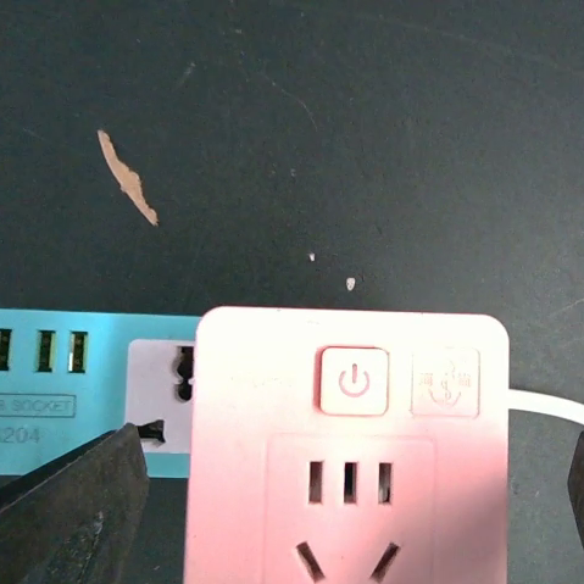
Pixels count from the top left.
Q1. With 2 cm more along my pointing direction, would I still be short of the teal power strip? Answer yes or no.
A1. Yes

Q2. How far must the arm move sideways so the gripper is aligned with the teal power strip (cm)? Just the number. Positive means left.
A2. 9.4

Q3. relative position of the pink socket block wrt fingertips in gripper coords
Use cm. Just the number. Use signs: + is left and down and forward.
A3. [0.2, -1.2, -0.3]

